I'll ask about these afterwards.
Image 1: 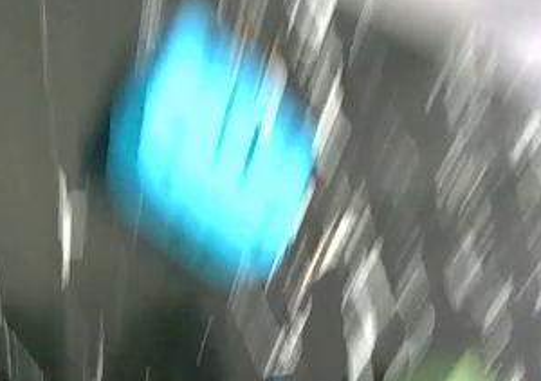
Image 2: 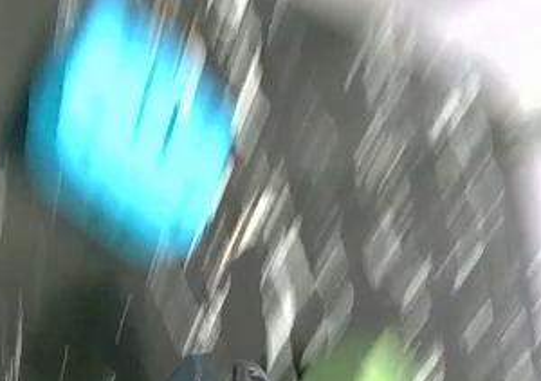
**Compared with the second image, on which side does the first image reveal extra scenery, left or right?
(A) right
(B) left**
(B) left

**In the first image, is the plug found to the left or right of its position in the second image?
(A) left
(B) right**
(B) right

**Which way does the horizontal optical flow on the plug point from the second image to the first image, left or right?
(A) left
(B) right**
(B) right

